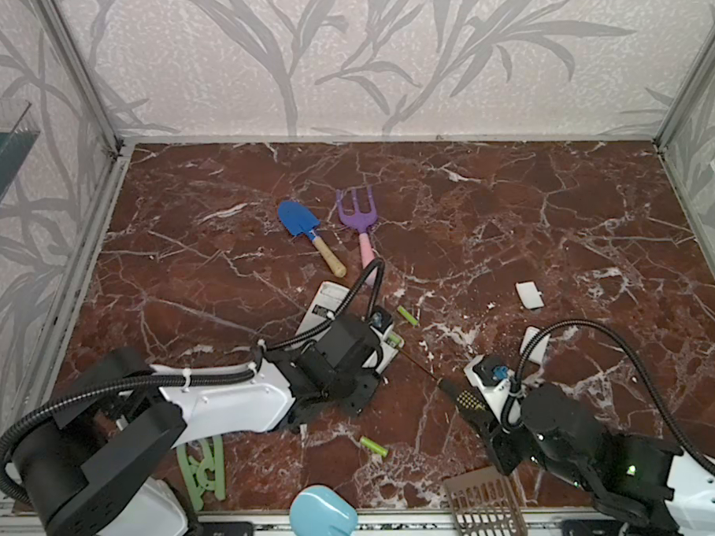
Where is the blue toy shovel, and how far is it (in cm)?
(296, 218), 114.0 cm
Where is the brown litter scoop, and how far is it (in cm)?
(487, 504), 79.4 cm
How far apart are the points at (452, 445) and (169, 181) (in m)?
0.737
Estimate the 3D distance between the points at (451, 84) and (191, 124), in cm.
56.7
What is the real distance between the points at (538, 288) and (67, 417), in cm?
77.3
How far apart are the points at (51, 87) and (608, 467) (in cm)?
107.0
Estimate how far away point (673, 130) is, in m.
1.240
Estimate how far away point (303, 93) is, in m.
1.205
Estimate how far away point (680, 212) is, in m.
1.140
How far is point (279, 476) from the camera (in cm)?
82.5
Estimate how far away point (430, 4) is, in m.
1.049
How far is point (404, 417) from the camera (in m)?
0.879
